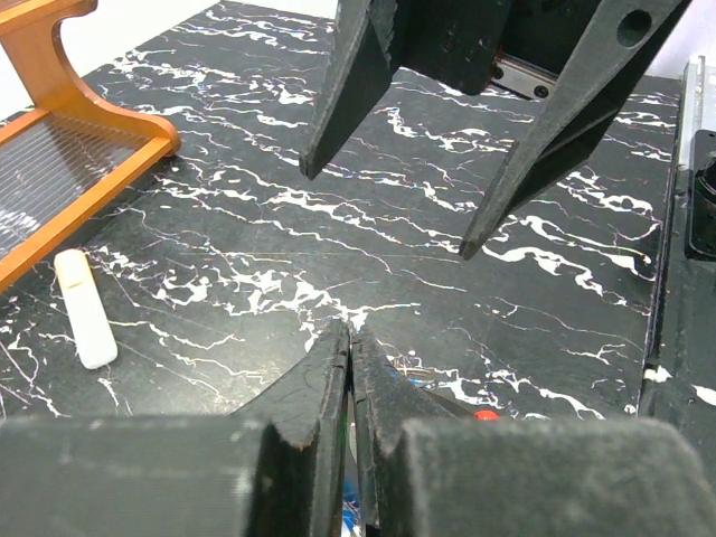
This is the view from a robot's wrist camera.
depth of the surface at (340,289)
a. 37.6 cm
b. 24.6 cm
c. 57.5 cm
a. 37.6 cm
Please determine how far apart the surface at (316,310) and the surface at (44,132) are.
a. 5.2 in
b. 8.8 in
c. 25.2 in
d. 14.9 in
d. 14.9 in
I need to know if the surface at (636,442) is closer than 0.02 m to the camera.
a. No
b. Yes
a. No
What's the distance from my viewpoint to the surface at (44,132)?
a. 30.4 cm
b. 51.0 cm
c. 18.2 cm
b. 51.0 cm
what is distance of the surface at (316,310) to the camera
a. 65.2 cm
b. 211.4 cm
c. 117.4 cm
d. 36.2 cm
d. 36.2 cm
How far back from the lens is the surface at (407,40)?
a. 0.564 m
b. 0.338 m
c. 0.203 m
c. 0.203 m
